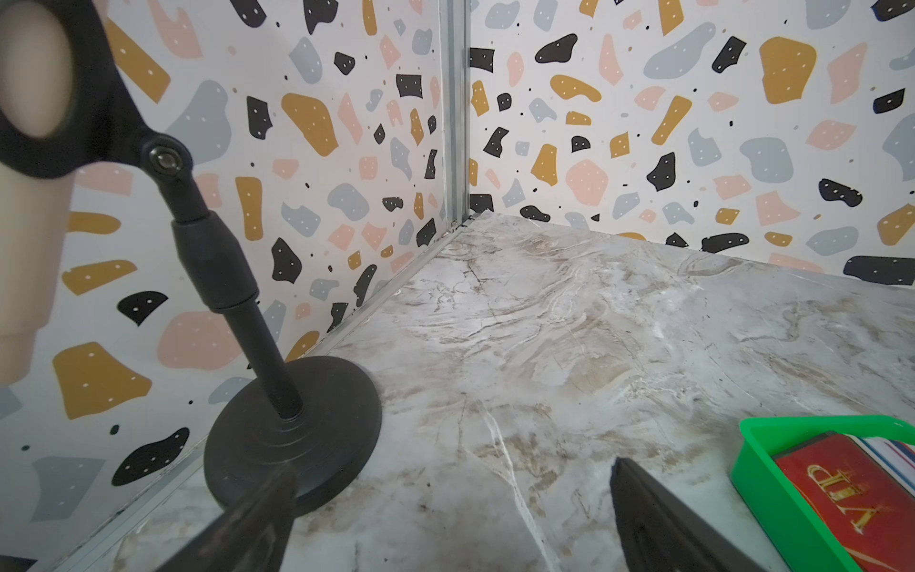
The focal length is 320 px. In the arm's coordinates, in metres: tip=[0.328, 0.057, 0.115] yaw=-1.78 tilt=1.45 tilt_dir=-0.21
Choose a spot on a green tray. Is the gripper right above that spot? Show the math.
Green tray: at (816, 424)
Spot straight below the gripper: below the image
Offset right in the image: about 0.213 m
Offset up in the image: about 0.067 m
Image right, in the arm's axes = (cos(yaw), sin(yaw)) = (cos(-1.78), sin(-1.78)) = (-0.208, -0.978)
Image up, in the arm's axes = (-sin(yaw), cos(yaw)) = (0.978, -0.208)
Move = offset right * image right + offset up * image up = 0.213 * (-0.208, -0.978) + 0.067 * (0.978, -0.208) = (0.021, -0.222) m
New position = tip + move = (0.328, 0.057) + (0.021, -0.222) = (0.349, -0.165) m
Distance to move = sqrt(0.021^2 + (-0.222)^2) = 0.223 m
Lined up (within 0.02 m)? 0.223 >= 0.02, so no
